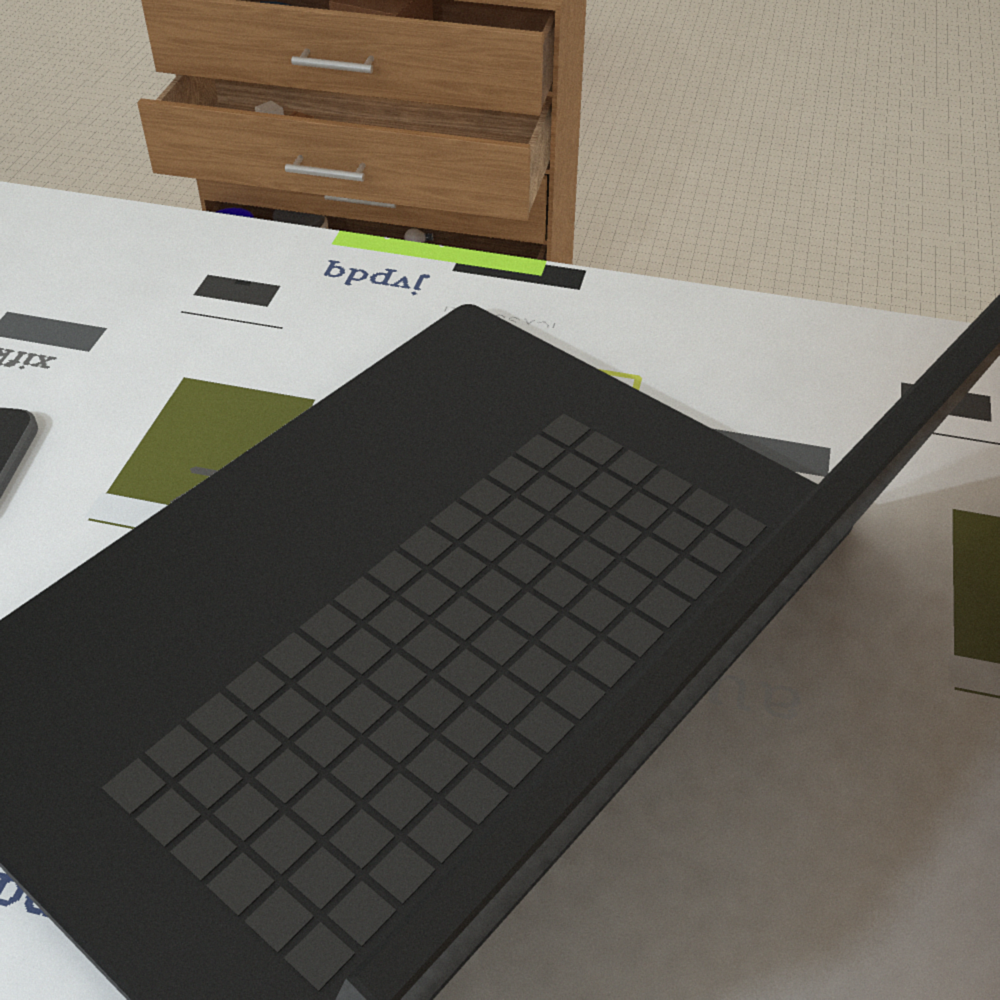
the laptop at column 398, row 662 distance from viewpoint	47 centimetres
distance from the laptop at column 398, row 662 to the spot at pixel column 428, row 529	7 centimetres
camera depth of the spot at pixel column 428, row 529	52 centimetres
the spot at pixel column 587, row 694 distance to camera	46 centimetres
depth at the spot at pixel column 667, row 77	276 centimetres
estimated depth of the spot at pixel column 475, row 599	49 centimetres
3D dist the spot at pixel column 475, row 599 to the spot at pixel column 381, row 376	15 centimetres
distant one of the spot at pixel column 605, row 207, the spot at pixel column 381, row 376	The spot at pixel column 605, row 207
